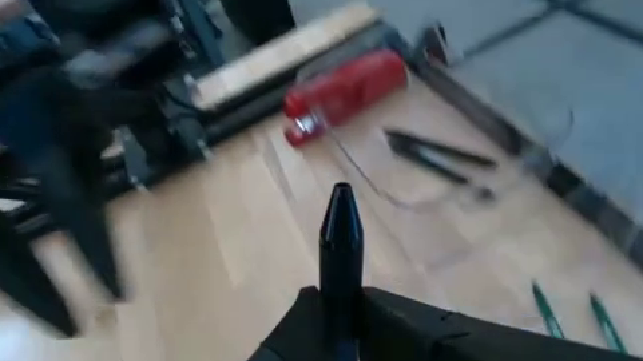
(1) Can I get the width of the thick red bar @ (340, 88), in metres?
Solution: 0.07
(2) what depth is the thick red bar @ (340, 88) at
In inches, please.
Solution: 22
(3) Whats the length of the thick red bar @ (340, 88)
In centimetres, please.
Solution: 17
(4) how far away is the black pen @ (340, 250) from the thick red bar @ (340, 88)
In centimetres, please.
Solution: 50
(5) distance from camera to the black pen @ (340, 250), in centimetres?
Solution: 10
